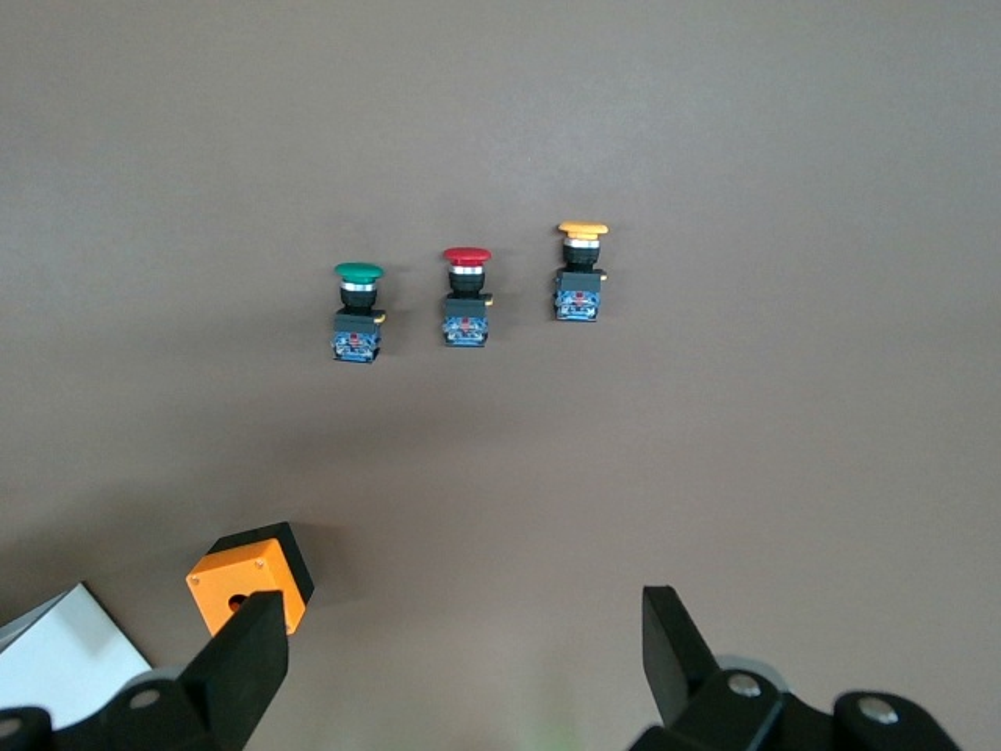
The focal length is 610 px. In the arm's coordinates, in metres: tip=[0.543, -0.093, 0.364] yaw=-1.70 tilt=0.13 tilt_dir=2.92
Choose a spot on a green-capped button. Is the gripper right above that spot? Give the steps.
Green-capped button: at (355, 273)
Where the gripper would land: (492, 342)
Gap right in the picture ≈ -0.106 m
Gap up in the picture ≈ 0.064 m
Picture right, in the arm's axes = (cos(yaw), sin(yaw)) = (cos(-1.70), sin(-1.70)) = (-0.129, -0.992)
Picture up, in the arm's axes = (-sin(yaw), cos(yaw)) = (0.992, -0.129)
Move = gap right × picture right + gap up × picture up = -0.106 × (-0.129, -0.992) + 0.064 × (0.992, -0.129) = (0.077, 0.097) m
Goal = tip + move = (0.543, -0.093) + (0.077, 0.097) = (0.620, 0.004) m
Length of the move = √(0.077² + 0.097²) = 0.124 m
Lined up (within 0.02 m)? 0.124 ≥ 0.02, so no
